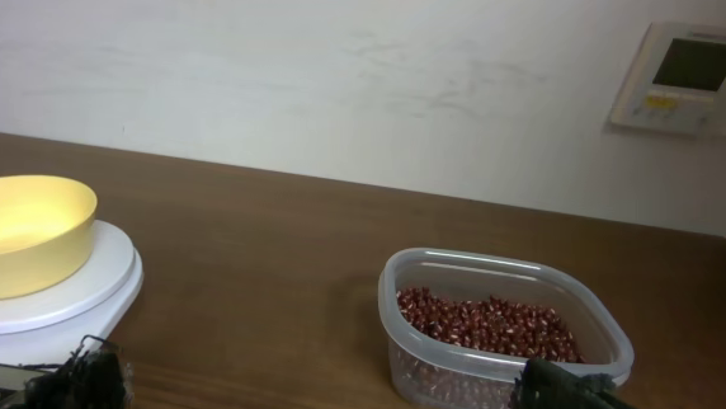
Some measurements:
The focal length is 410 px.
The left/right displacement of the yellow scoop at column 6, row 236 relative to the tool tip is 26.4 centimeters to the left.
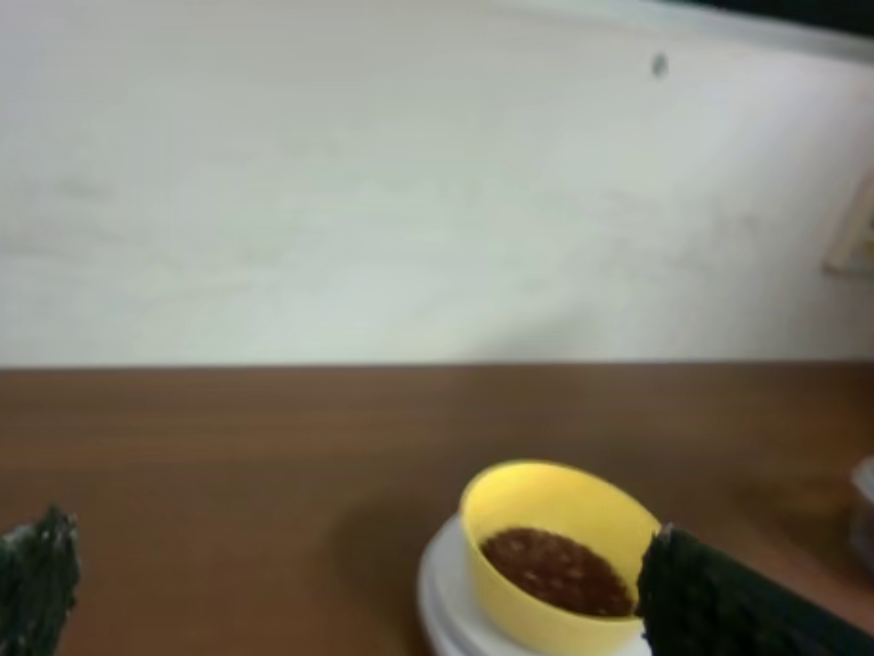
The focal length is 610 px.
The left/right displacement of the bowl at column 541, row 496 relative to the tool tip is 11.3 centimeters to the right.
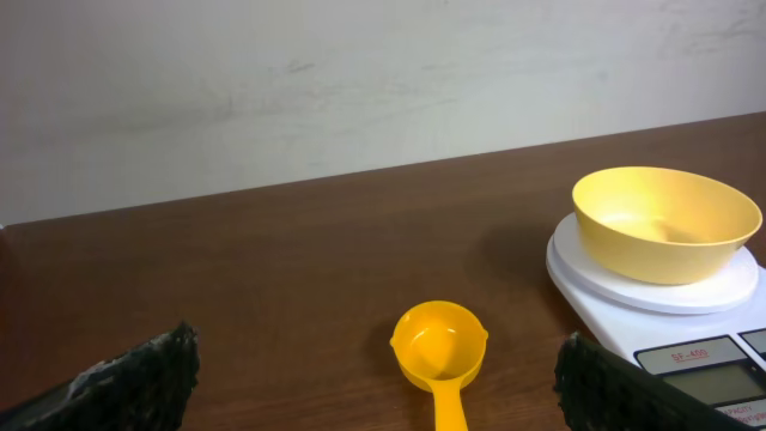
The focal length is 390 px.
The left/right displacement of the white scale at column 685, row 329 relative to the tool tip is 20.9 centimeters to the right.
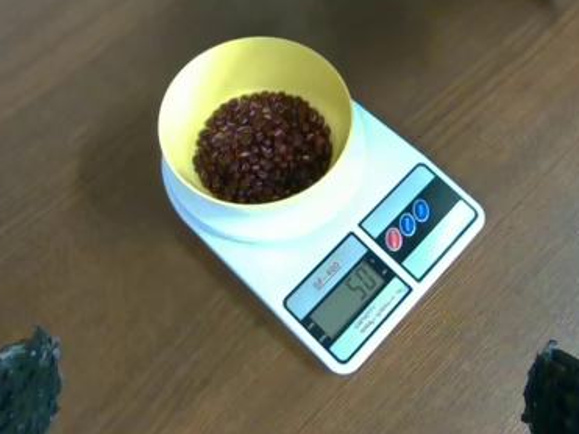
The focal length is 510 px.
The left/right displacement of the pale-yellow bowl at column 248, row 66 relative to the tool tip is 3.5 centimeters to the left.
